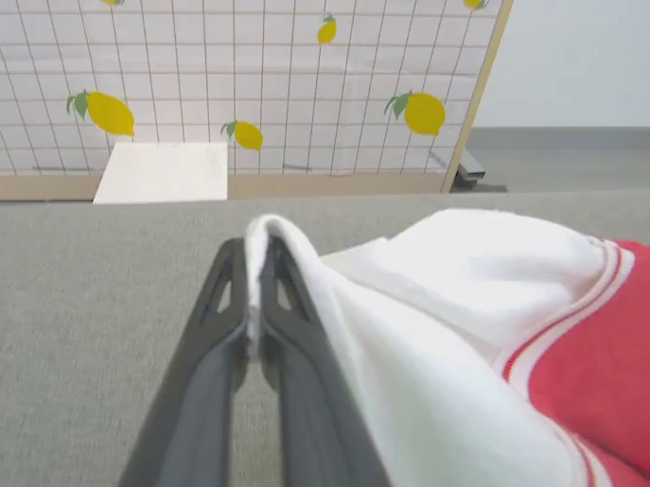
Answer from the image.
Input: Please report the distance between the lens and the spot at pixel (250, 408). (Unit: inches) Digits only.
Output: 9.4
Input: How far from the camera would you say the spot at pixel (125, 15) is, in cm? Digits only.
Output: 67.6
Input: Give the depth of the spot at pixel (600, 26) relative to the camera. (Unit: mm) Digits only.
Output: 1059
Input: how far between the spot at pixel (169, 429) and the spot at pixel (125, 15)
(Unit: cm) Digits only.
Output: 78.9
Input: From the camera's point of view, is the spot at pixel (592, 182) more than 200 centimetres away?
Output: no
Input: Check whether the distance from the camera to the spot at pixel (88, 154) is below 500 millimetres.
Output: no
